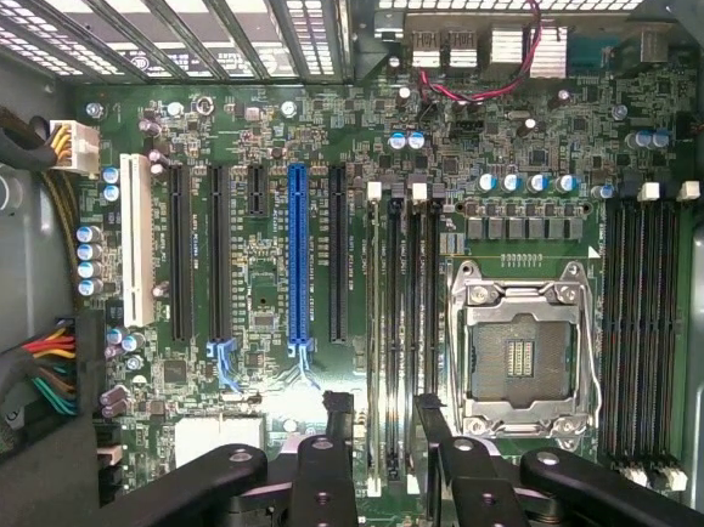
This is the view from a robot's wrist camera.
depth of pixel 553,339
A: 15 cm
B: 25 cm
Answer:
B
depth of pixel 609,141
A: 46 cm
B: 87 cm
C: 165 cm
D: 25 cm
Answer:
D
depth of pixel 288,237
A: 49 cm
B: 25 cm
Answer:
B
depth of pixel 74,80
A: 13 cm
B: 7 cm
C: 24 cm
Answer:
C
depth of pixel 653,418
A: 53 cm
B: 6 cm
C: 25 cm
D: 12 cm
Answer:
C
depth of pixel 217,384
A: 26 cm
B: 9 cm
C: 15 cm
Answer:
A
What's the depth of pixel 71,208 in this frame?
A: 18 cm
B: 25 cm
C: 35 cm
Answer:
B
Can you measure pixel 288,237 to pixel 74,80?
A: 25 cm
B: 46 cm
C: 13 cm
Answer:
C
